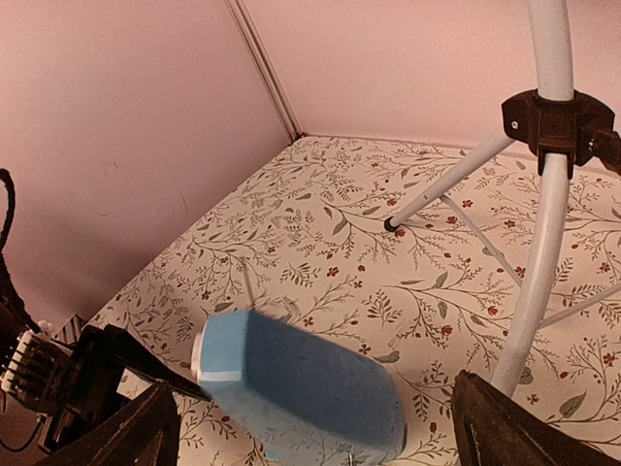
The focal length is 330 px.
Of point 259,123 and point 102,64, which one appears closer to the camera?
point 102,64

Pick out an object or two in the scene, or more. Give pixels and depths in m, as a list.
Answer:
- tripod legs [441,189]: 0.267 m

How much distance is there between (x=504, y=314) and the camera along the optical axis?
0.292 m

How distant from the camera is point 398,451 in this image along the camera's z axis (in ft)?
0.745

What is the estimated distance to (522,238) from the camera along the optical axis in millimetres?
349

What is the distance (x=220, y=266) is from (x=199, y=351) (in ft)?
1.352

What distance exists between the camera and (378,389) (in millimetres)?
233

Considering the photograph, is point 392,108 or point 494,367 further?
point 392,108

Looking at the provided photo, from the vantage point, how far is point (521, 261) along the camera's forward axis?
32.7 centimetres

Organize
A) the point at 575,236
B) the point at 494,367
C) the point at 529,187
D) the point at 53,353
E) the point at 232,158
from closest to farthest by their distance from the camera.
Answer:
the point at 53,353
the point at 494,367
the point at 575,236
the point at 529,187
the point at 232,158

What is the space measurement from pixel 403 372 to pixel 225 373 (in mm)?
222

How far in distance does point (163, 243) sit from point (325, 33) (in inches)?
23.31

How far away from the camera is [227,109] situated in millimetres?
758

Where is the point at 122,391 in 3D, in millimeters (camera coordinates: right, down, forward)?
(-279, 237, 393)

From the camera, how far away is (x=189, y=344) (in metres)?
0.426

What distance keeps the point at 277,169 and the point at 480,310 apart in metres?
0.550

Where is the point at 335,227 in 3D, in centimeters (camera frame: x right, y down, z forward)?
(3.6, -0.5, 50.5)

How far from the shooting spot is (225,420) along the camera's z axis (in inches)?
12.42
